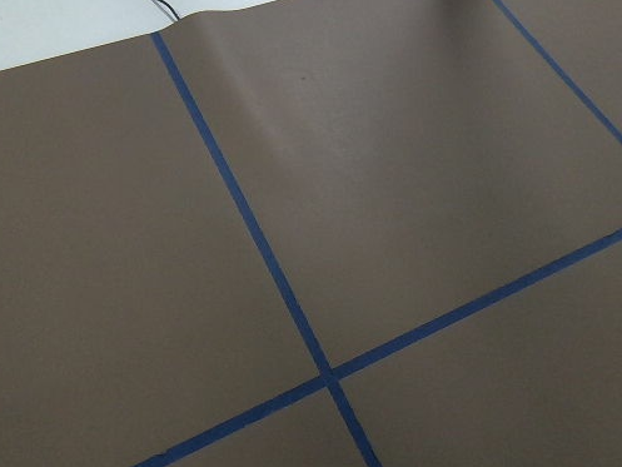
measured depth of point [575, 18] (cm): 69.6
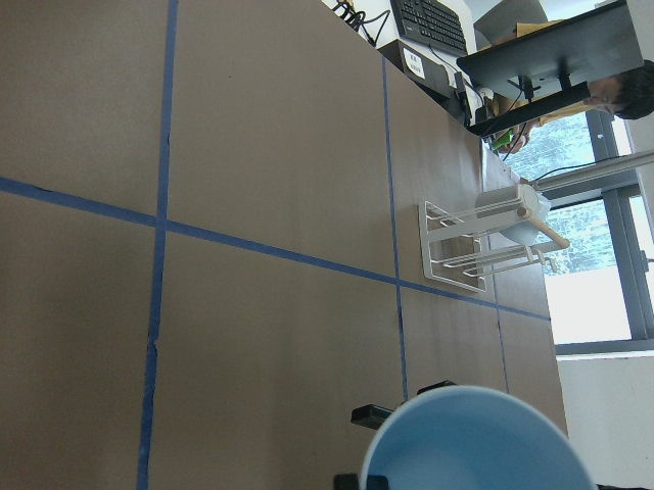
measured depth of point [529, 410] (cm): 22.9
